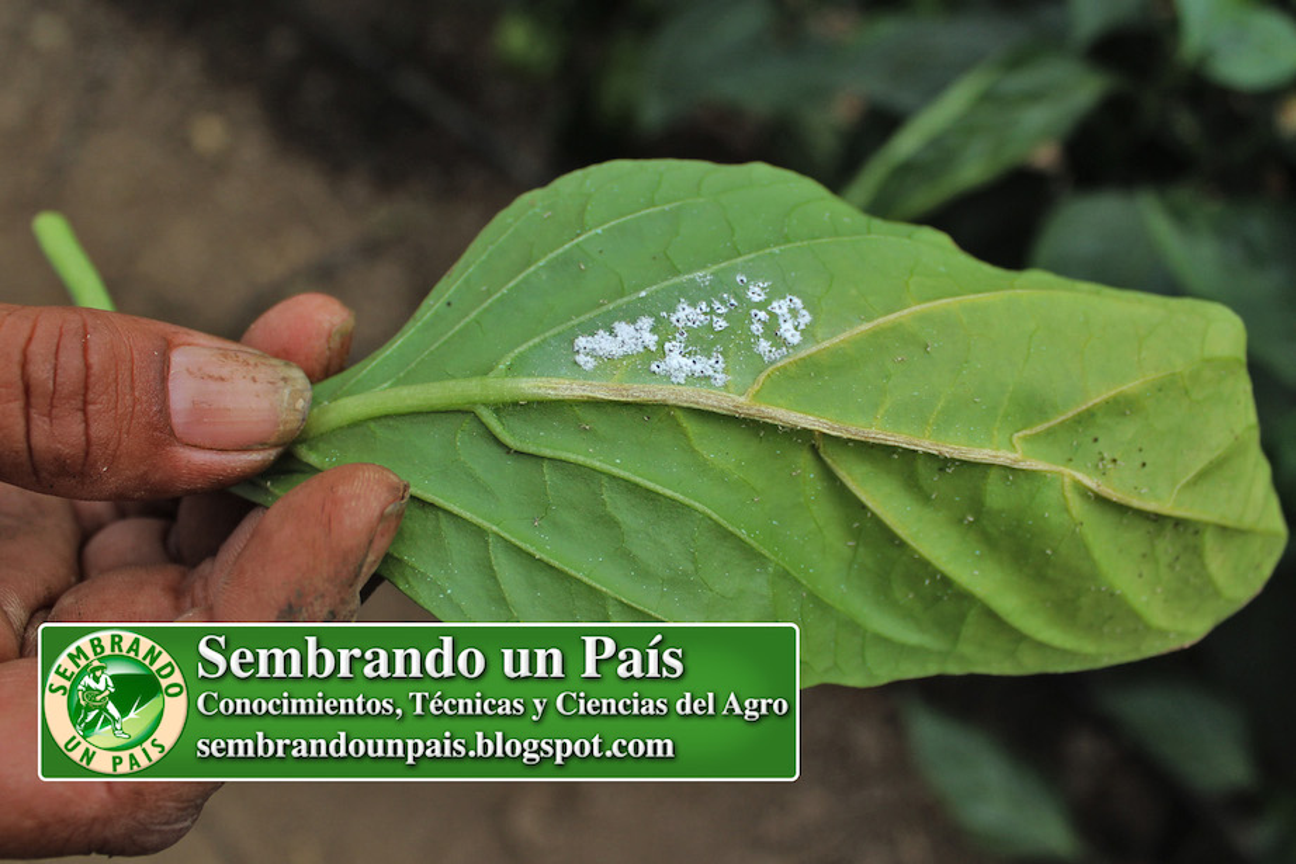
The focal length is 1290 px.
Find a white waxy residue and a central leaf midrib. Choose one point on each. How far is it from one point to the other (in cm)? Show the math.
White waxy residue: at (704, 321), depth ≈ 16.3 cm
Central leaf midrib: at (688, 399), depth ≈ 15.9 cm
Difference across the image ≈ 1.0 cm
Depth difference = 16.3 - 15.9 = 0.4 cm
Distance = √(difference across the image² + depth difference²) = √(1.0² + 0.4²) = 1.1 cm
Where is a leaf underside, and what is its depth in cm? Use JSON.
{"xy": [810, 436], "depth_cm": 15.9}
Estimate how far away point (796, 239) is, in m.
0.17
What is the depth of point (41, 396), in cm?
15.6
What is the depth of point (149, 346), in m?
0.16
